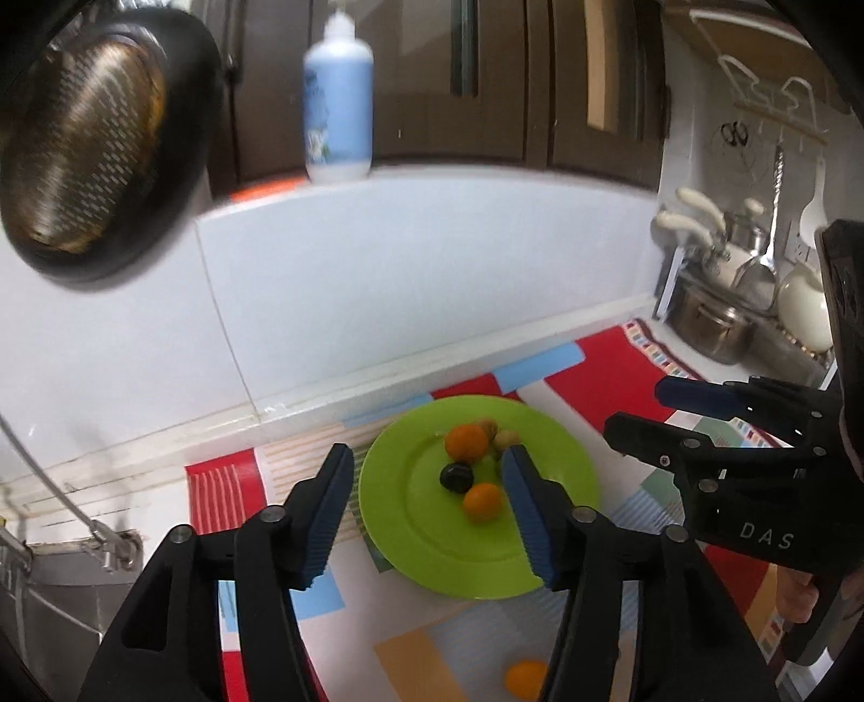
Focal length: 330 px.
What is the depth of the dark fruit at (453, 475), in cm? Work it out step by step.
Physical span: about 3.0 cm
Opposite edges: (441, 471), (473, 483)
Apparent span = sqrt((473 - 441)^2 + (483 - 471)^2) = 34 px
Depth = focal length * physical span / apparent span = 330 * 3.0 / 34 = 29.1 cm
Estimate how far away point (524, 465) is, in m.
0.102
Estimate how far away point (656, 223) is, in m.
0.447
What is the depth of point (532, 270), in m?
0.378
